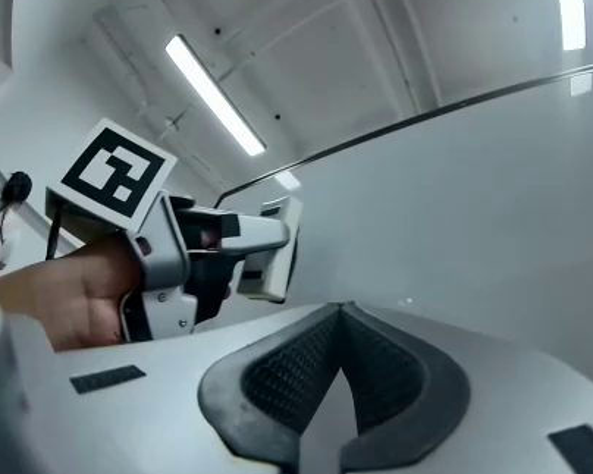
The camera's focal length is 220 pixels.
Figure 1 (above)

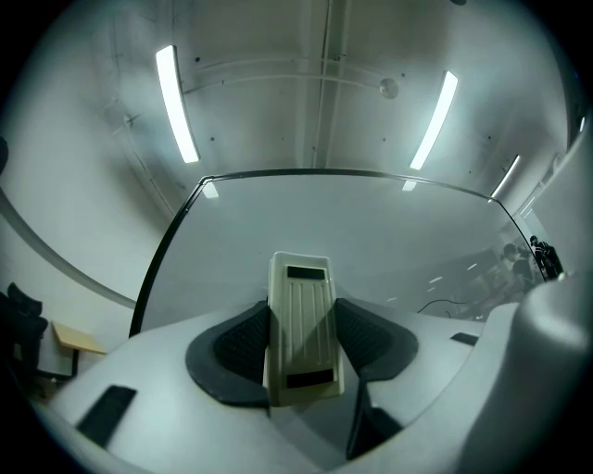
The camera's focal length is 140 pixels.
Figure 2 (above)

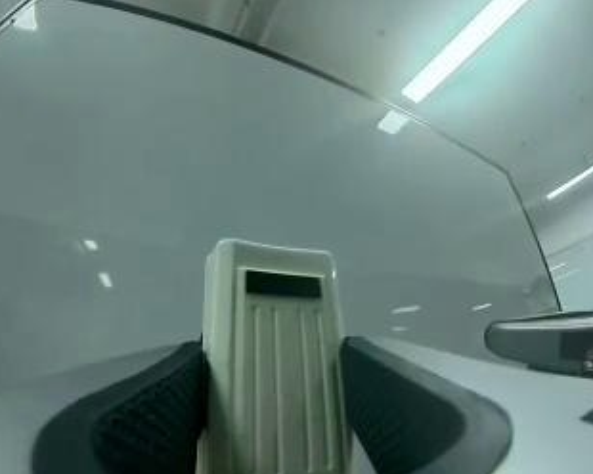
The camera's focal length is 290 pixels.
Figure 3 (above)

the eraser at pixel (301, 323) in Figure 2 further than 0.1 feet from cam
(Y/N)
Y
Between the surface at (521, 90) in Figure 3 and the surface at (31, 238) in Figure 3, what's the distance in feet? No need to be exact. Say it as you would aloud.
fourteen feet
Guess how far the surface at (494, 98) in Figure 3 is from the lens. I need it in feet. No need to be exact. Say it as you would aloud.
nine feet
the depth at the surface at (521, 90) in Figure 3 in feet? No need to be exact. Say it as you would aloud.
nine feet
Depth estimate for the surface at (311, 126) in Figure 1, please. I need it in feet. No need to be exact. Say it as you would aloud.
eight feet
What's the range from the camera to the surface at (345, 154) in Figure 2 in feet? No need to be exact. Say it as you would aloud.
seven feet
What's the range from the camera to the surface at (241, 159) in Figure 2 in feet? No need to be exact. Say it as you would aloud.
seven feet
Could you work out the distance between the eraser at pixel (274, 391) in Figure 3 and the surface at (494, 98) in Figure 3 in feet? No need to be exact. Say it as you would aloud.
thirteen feet
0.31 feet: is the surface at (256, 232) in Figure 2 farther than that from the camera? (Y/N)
Y
